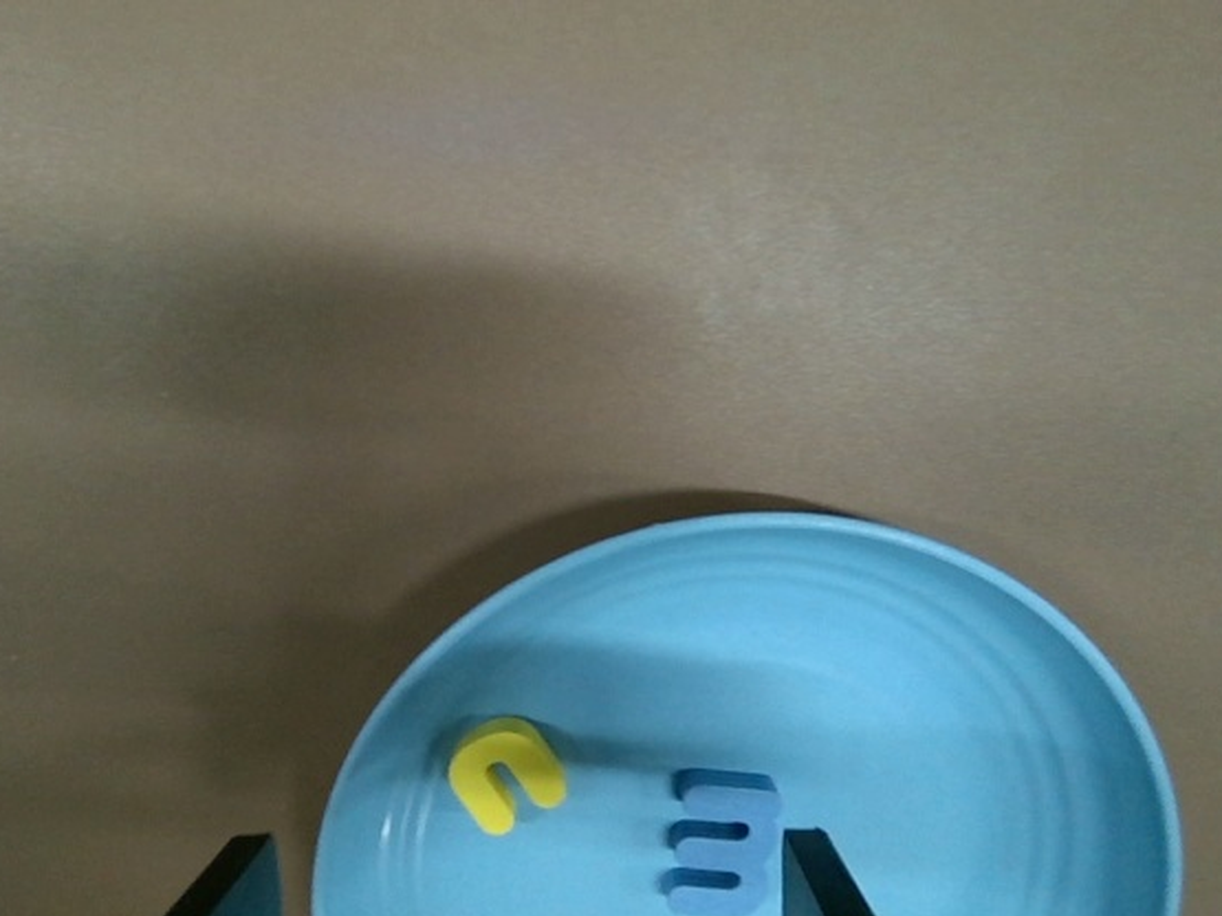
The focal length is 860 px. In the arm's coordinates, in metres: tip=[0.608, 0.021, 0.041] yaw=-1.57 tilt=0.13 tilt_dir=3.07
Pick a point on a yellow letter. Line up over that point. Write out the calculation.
Yellow letter: pixel (505, 773)
Going straight down, the gripper lands at: (541, 755)
Offset right in the picture ≈ -0.009 m
Offset up in the picture ≈ -0.008 m
Picture right, in the arm's axes = (cos(yaw), sin(yaw)) = (cos(-1.57), sin(-1.57)) = (0.001, -1.000)
Picture up, in the arm's axes = (-sin(yaw), cos(yaw)) = (1.000, 0.001)
Move = offset right · picture right + offset up · picture up = -0.009 · (0.001, -1.000) + (-0.008) · (1.000, 0.001) = (-0.008, 0.009) m
New position = tip + move = (0.608, 0.021) + (-0.008, 0.009) = (0.600, 0.030) m
Length of the move = √((-0.008)² + 0.009²) = 0.012 m
Lined up already (within 0.02 m)? 0.012 < 0.02, so yes
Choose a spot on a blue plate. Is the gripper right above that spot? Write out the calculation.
Blue plate: pixel (1024, 661)
Going straight down, the gripper lands at: (541, 755)
Offset right in the picture ≈ 0.109 m
Offset up in the picture ≈ 0.023 m
Picture right, in the arm's axes = (cos(yaw), sin(yaw)) = (cos(-1.57), sin(-1.57)) = (0.001, -1.000)
Picture up, in the arm's axes = (-sin(yaw), cos(yaw)) = (1.000, 0.001)
Move = offset right · picture right + offset up · picture up = 0.109 · (0.001, -1.000) + 0.023 · (1.000, 0.001) = (0.023, -0.109) m
New position = tip + move = (0.608, 0.021) + (0.023, -0.109) = (0.631, -0.088) m
Length of the move = √(0.023² + (-0.109)²) = 0.111 m
Lined up (within 0.02 m)? 0.111 ≥ 0.02, so no
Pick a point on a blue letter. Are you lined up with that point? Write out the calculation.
Blue letter: pixel (725, 840)
Going straight down, the gripper lands at: (541, 755)
Offset right in the picture ≈ 0.044 m
Offset up in the picture ≈ -0.024 m
Picture right, in the arm's axes = (cos(yaw), sin(yaw)) = (cos(-1.57), sin(-1.57)) = (0.001, -1.000)
Picture up, in the arm's axes = (-sin(yaw), cos(yaw)) = (1.000, 0.001)
Move = offset right · picture right + offset up · picture up = 0.044 · (0.001, -1.000) + (-0.024) · (1.000, 0.001) = (-0.024, -0.044) m
New position = tip + move = (0.608, 0.021) + (-0.024, -0.044) = (0.584, -0.023) m
Length of the move = √((-0.024)² + (-0.044)²) = 0.050 m
Lined up (within 0.02 m)? 0.050 ≥ 0.02, so no
